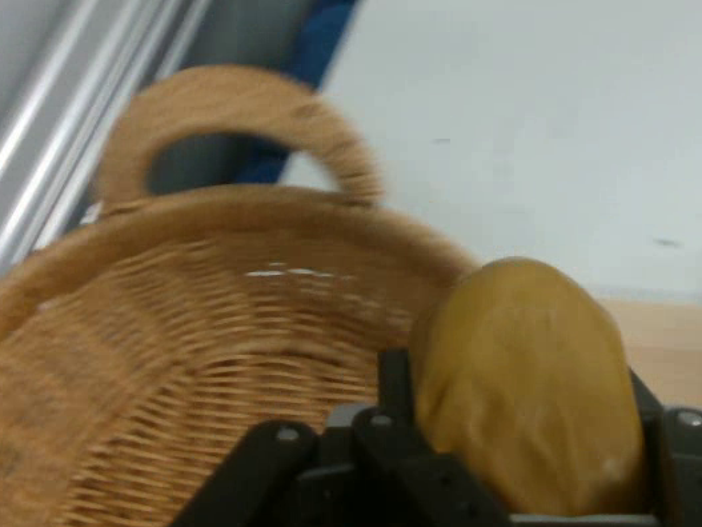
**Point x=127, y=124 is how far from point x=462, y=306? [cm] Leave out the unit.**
17.2

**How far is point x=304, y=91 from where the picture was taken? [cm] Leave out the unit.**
27.5

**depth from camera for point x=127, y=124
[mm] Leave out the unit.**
283

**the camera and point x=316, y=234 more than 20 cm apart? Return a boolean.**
true

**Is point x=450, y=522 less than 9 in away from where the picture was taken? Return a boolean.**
true

